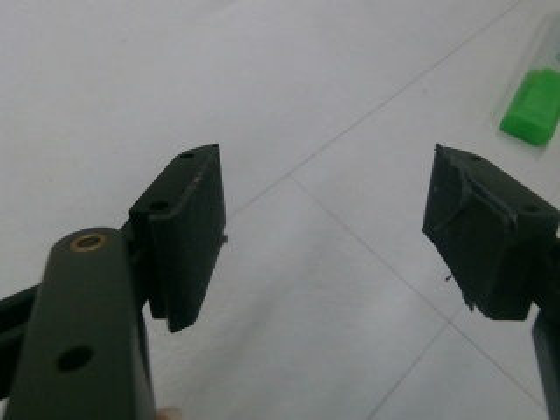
Prompt: How far from the camera would you say the surface at x=67, y=118 is?
(a) 109 mm
(b) 191 mm
Response: b

Prompt: How far from the camera would you say the surface at x=468, y=123 is?
(a) 129 mm
(b) 190 mm
Response: b

Prompt: How far from the camera would you say the surface at x=373, y=399 is?
(a) 201 mm
(b) 126 mm
Response: b

